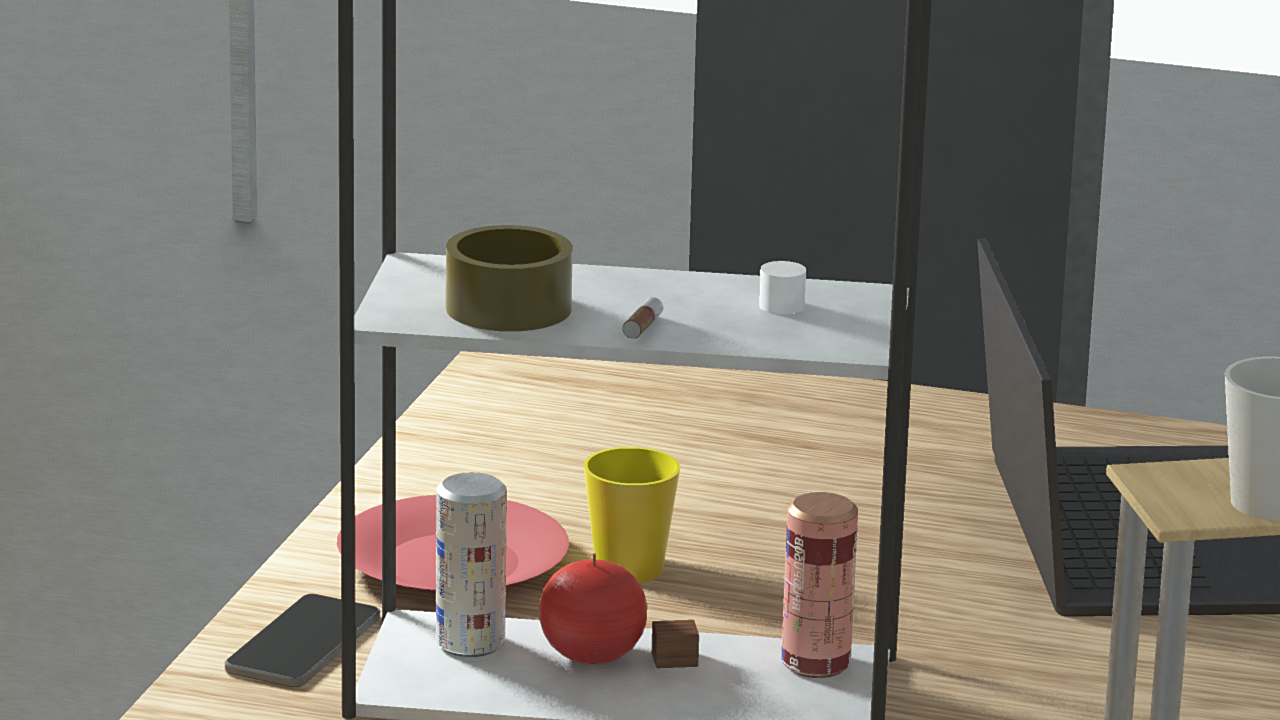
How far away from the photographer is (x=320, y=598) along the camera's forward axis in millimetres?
3028

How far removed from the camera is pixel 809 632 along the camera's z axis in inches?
113.98

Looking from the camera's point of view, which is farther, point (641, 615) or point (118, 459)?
point (118, 459)

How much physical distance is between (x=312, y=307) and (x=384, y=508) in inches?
117.77

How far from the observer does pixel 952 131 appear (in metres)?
4.575

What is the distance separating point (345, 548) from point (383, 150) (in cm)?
30.0

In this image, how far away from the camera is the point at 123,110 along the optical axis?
681.9 cm

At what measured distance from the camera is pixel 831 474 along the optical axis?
3.301 m

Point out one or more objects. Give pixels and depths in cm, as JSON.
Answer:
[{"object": "laptop", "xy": [1089, 491], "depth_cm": 324.8}, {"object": "cup", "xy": [631, 507], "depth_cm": 305.2}]

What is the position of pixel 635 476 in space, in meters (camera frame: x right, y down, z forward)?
(-0.004, 0.094, 3.117)

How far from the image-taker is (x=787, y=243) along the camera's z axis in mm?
4686

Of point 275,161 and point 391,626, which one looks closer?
point 391,626

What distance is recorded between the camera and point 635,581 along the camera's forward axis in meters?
2.915

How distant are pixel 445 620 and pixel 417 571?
0.557 feet

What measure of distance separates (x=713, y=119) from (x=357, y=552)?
1.655 meters

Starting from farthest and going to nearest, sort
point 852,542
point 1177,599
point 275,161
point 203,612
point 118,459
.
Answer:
point 275,161 > point 118,459 > point 203,612 > point 852,542 > point 1177,599

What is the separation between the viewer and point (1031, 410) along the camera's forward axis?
304.9 cm

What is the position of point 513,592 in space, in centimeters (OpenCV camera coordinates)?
(-10.1, 18.5, 306.6)
